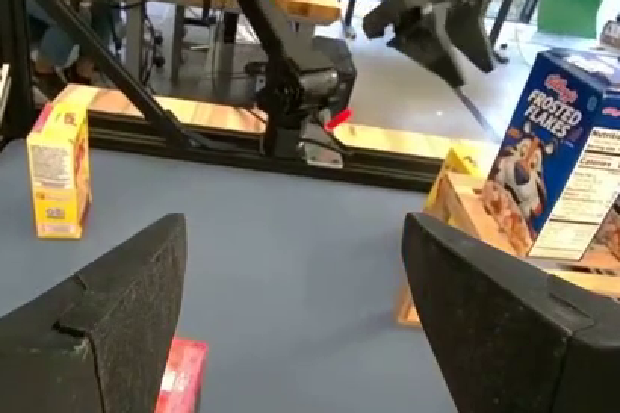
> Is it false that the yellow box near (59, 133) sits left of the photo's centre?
no
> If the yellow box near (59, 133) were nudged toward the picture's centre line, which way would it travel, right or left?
right
